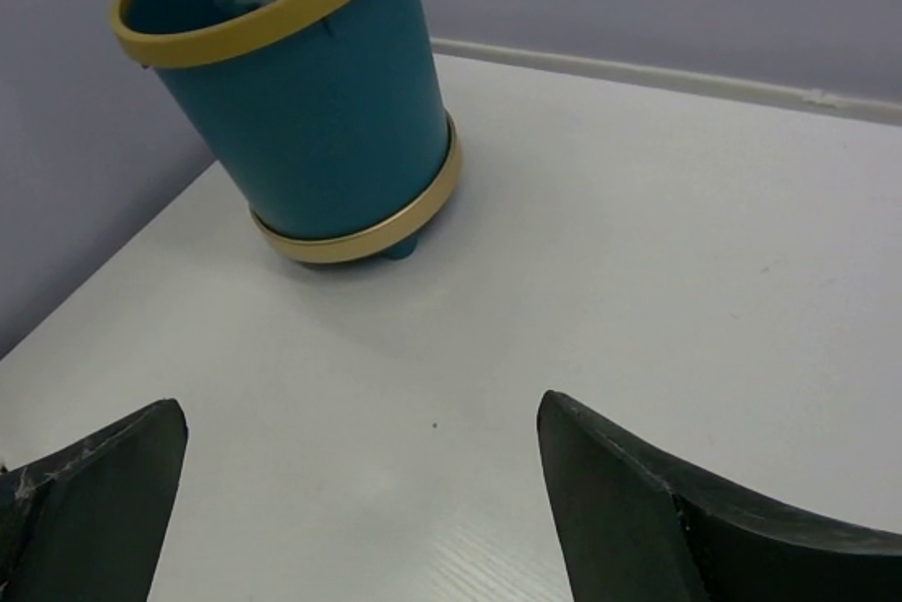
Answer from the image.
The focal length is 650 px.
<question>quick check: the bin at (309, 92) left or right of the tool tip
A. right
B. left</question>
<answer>B. left</answer>
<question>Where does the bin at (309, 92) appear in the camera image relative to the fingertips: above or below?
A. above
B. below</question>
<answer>A. above</answer>
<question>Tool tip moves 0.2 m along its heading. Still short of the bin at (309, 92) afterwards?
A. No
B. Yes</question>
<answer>B. Yes</answer>
